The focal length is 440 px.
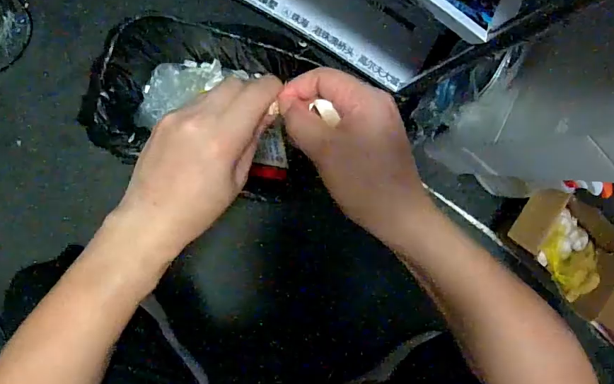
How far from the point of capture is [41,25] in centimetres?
65.4

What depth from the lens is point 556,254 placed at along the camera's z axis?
2.218 feet

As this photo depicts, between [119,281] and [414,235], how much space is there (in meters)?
0.202

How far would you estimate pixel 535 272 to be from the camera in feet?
2.229

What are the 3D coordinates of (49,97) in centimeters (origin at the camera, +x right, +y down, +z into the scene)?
(-47.3, -18.0, 69.4)

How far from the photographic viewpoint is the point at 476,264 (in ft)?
0.930

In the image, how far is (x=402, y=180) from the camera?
0.914 feet

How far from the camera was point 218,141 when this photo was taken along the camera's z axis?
0.267 metres

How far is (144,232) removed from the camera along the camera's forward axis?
279mm

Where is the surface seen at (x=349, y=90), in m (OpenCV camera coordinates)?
(0.028, -0.064, 0.271)

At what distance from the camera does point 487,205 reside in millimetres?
745

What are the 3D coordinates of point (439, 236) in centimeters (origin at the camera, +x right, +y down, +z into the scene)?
(9.0, 2.9, 28.3)

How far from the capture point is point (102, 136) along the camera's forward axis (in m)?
0.418
